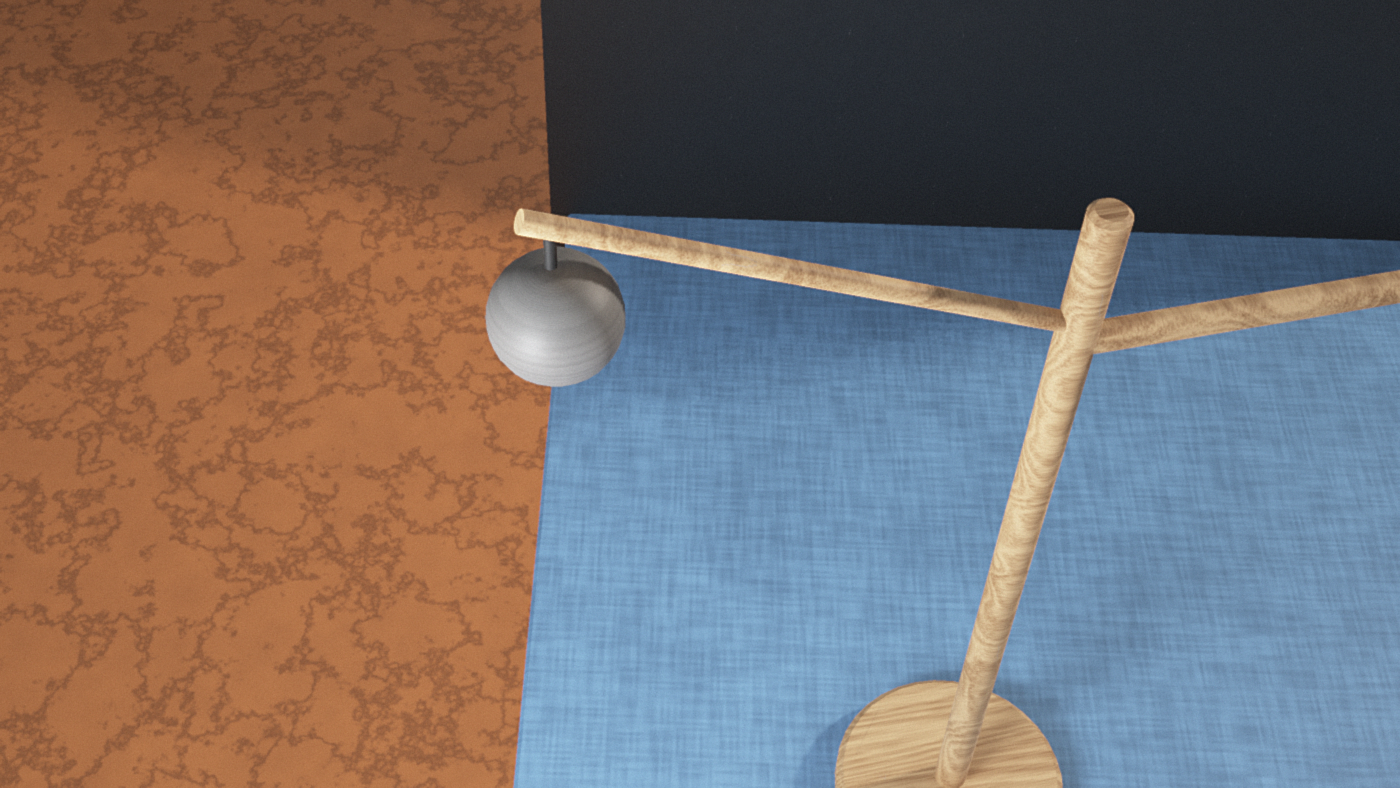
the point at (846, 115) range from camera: 96.6 centimeters.
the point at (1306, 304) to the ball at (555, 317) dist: 25.3 centimeters.
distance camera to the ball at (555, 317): 47.7 centimeters.
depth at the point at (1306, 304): 56.6 centimeters.
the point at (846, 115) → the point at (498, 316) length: 51.9 centimeters.
